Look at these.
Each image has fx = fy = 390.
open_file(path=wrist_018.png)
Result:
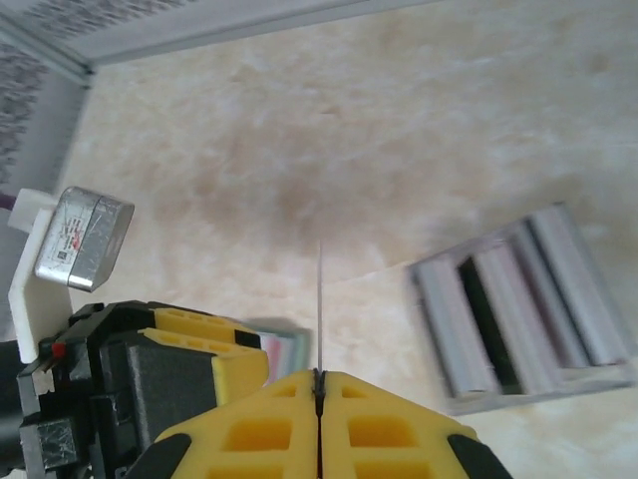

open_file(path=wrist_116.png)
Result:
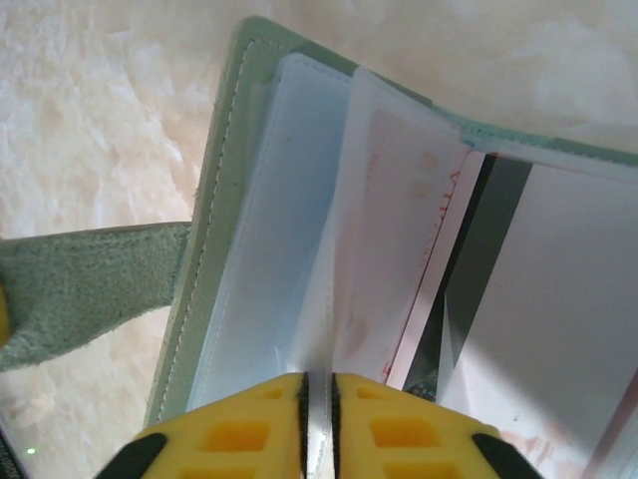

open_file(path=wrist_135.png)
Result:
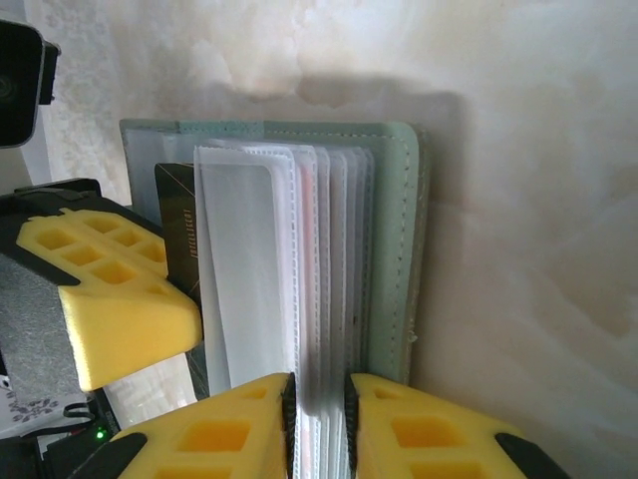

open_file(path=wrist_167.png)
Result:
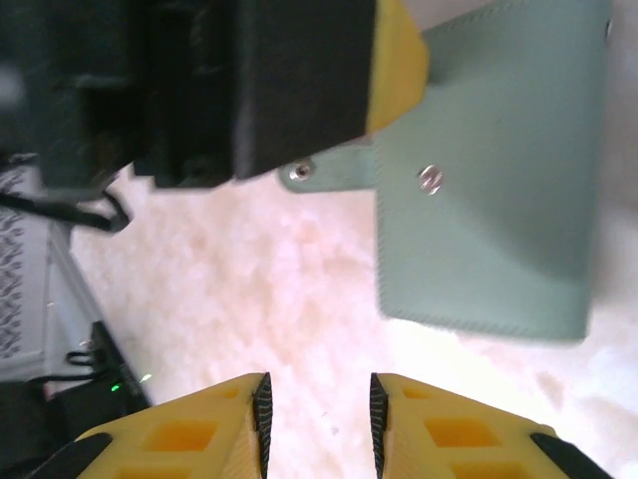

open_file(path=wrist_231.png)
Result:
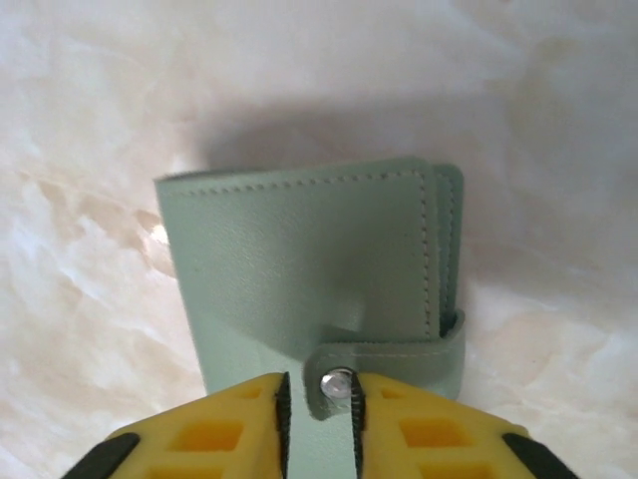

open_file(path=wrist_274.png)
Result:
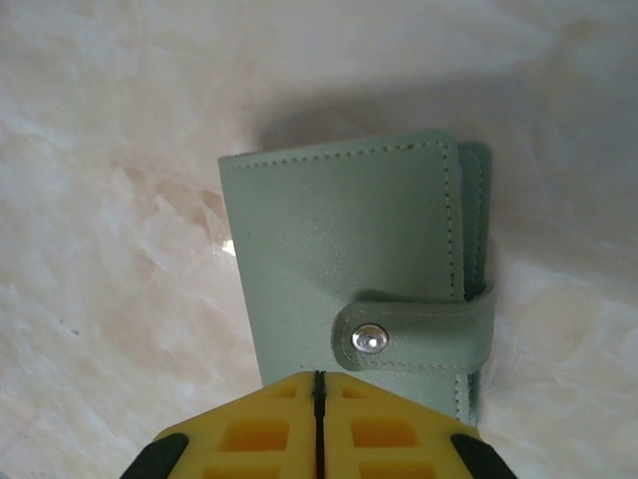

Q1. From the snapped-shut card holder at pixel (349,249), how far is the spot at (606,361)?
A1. 86 millimeters.

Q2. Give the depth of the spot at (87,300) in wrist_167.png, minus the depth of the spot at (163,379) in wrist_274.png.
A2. 306 millimeters.

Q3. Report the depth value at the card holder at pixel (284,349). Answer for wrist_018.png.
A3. 351 millimeters.

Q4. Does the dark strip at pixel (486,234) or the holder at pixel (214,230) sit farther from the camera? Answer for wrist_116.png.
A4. The dark strip.

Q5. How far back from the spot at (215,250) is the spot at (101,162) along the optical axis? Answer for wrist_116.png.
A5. 149 millimeters.

